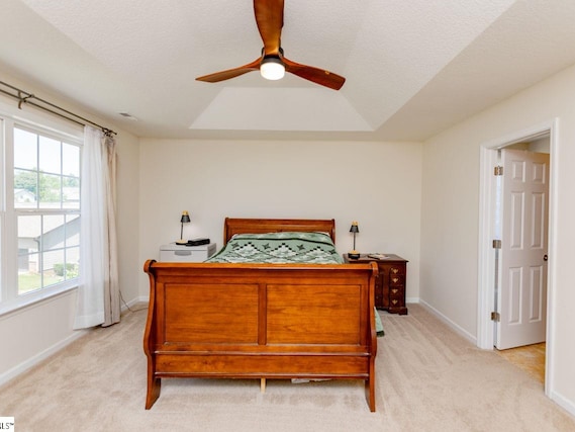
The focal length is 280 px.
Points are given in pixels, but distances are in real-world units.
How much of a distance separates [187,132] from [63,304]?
2.43 metres

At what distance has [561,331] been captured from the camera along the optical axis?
198 cm

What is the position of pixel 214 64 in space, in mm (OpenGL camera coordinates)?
(-688, 1439, -2656)

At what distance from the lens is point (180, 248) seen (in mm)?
3782

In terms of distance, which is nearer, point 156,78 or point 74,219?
point 156,78

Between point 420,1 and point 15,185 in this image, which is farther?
point 15,185

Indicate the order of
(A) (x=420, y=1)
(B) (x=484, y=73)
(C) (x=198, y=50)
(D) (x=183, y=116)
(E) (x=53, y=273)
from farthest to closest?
(D) (x=183, y=116)
(E) (x=53, y=273)
(C) (x=198, y=50)
(B) (x=484, y=73)
(A) (x=420, y=1)

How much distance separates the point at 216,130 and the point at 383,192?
8.41 feet

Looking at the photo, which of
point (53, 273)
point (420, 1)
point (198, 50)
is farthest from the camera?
point (53, 273)

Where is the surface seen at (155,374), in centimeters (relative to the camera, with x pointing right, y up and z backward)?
(-92, -111, -196)

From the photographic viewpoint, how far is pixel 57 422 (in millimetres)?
1822

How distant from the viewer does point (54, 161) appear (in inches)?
113

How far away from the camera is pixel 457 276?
3.24 metres

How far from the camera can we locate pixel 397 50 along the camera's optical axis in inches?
83.0

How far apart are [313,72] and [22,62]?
215 centimetres

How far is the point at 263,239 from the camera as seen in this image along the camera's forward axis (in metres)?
3.78

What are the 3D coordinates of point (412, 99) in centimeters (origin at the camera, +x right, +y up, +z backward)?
(116, 108, -257)

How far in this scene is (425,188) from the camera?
4047mm

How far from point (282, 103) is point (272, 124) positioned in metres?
0.29

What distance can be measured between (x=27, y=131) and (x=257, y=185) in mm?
2539

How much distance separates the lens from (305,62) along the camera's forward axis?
271 cm

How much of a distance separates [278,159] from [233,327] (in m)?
2.77

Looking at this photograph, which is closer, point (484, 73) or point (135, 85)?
point (484, 73)
